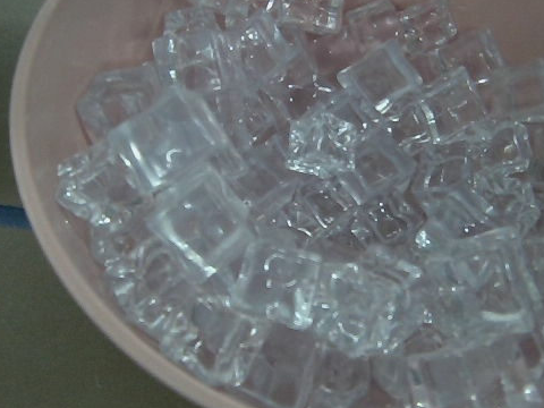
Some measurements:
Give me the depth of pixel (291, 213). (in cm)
Estimated at 19.5 cm.
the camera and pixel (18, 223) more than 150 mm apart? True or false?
True
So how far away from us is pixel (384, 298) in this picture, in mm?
It's about 151 mm away.
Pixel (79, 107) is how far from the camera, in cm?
The camera is 16.4 cm from pixel (79, 107).
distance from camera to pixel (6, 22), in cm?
Pixel (6, 22) sits about 27.9 cm away.
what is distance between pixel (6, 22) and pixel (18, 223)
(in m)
About 0.121 m, straight-line.
